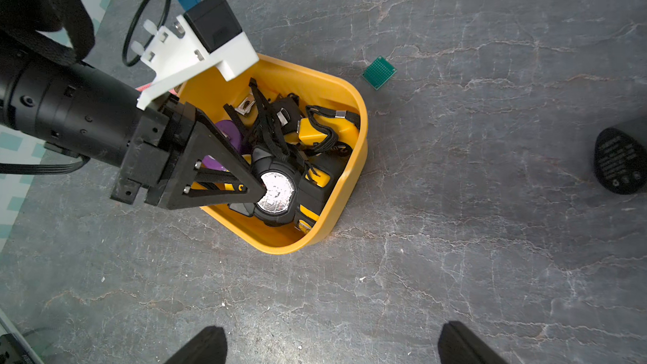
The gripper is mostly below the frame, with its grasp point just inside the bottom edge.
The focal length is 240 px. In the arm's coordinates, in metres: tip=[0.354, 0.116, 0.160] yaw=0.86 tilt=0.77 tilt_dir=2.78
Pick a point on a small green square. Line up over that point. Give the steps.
Small green square: pixel (379, 72)
Spot straight below the gripper: (381, 303)
Error right in the image: about 0.007 m
Error up in the image: about 0.240 m
Image right, in the arm's axes = (cos(yaw), sin(yaw)) = (cos(0.86), sin(0.86)) = (0.652, 0.758)
Image up, in the arm's axes = (-sin(yaw), cos(yaw)) = (-0.758, 0.652)
Move = error right * image right + error up * image up = 0.007 * (0.652, 0.758) + 0.240 * (-0.758, 0.652) = (-0.177, 0.162) m
Target = tip + move = (0.354, 0.116) + (-0.177, 0.162) = (0.177, 0.278) m
Distance to move = sqrt((-0.177)^2 + 0.162^2) = 0.240 m
Already lined up (within 0.02 m)? 0.240 >= 0.02, so no
